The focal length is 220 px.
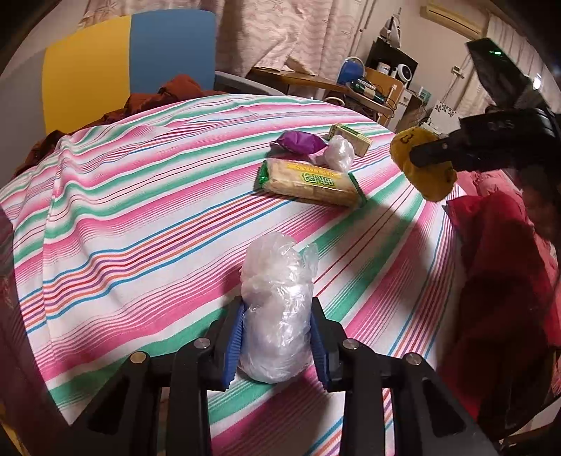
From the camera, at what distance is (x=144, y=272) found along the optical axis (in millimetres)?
123

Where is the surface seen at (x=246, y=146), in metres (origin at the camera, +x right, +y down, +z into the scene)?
(-0.038, -0.127, 0.255)

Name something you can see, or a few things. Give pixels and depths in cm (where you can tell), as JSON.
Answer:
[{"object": "cracker packet", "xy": [312, 180], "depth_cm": 19.4}, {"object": "red garment", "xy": [498, 267]}, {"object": "striped tablecloth", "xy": [140, 210], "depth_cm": 15.7}, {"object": "pale green box", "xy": [350, 139]}, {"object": "crumpled clear plastic bag", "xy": [277, 315]}, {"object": "cluttered desk", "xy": [368, 87], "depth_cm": 124.2}]

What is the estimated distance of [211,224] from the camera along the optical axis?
16.3cm

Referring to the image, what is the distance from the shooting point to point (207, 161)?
0.718 ft

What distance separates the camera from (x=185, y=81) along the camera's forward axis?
0.33 m

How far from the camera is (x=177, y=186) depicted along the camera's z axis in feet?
0.60

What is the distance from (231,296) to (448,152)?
0.19 metres

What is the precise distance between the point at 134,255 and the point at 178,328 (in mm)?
65

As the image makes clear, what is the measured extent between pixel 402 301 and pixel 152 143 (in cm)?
32.6

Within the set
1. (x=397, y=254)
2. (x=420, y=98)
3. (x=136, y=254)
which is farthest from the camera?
(x=420, y=98)

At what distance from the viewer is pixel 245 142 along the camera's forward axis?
263 millimetres

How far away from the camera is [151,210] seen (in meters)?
0.16

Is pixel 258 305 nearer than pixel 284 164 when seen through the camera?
Yes

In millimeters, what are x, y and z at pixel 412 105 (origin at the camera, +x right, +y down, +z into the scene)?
(1644, -1685, 1789)

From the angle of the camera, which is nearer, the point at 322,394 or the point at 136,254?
the point at 322,394

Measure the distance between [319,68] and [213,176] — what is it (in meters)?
1.47

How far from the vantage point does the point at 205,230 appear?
158 mm
